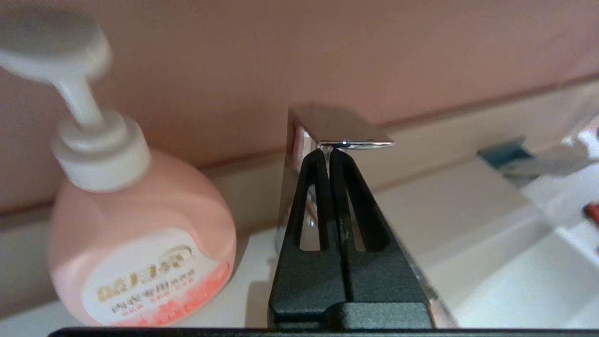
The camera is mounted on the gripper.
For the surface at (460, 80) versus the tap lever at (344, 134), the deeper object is the surface at (460, 80).
